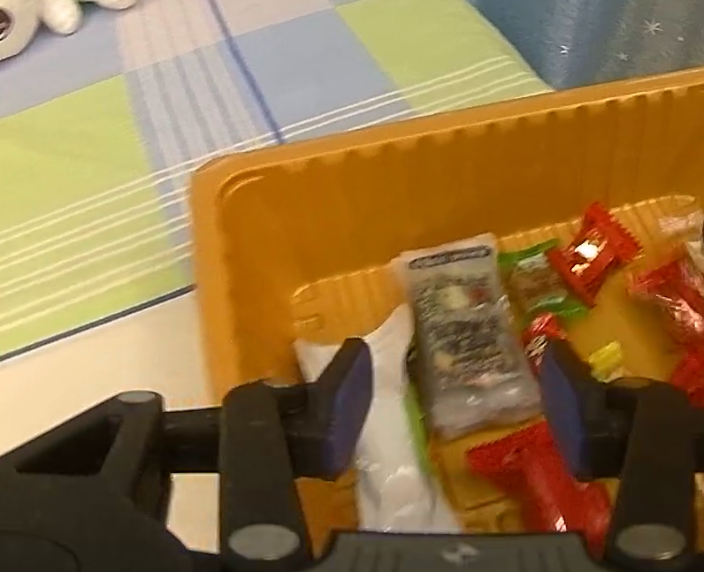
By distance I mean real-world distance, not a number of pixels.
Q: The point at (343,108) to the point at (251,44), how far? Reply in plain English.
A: Best guess: 8.9 cm.
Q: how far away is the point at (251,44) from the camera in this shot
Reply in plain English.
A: Around 40.1 cm.
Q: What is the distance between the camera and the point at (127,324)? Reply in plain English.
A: 30.1 cm or so.
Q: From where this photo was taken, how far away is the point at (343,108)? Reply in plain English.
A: Somewhere near 36.5 cm.
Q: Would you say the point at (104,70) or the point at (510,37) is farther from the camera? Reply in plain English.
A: The point at (510,37), it's more distant.
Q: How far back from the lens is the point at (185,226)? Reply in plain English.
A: Close to 32.9 cm.
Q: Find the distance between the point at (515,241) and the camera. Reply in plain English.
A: Looks like 31.0 cm.
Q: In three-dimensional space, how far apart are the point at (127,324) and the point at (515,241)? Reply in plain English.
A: ~18.9 cm
